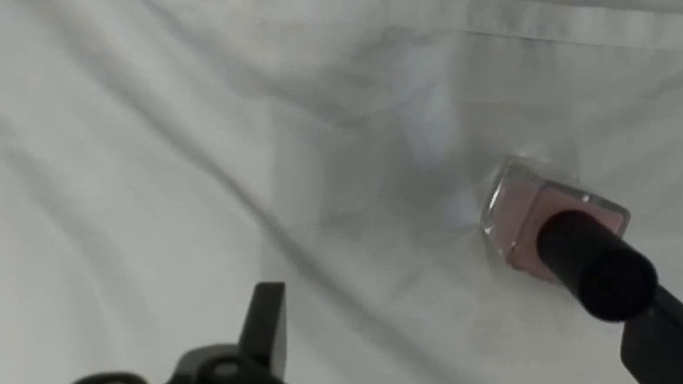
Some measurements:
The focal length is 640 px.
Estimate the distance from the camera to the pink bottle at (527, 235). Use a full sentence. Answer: The camera's distance to the pink bottle at (527, 235) comes out to 178mm.
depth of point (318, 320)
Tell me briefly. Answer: From the viewpoint of this photo, point (318, 320) is 229mm away.
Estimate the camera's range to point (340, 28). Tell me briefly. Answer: Point (340, 28) lies at roughly 208mm from the camera.
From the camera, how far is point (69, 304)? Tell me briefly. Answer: Along the camera's viewing axis, point (69, 304) is 232mm out.
